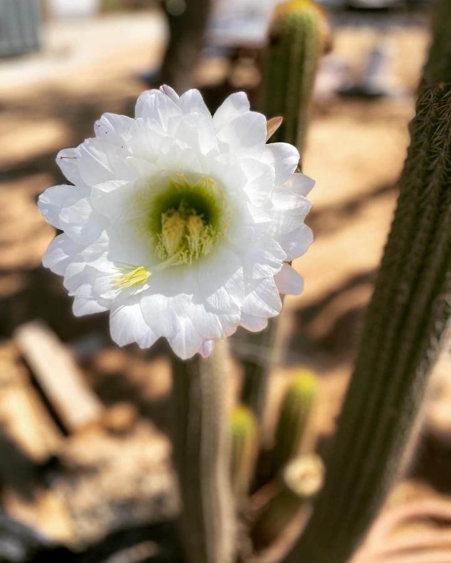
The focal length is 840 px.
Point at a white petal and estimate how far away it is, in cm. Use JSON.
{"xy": [220, 281], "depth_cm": 48.1}
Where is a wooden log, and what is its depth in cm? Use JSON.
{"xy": [58, 376], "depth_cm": 153.2}
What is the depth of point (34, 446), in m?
1.404
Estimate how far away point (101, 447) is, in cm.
141.5
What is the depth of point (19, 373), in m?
1.595
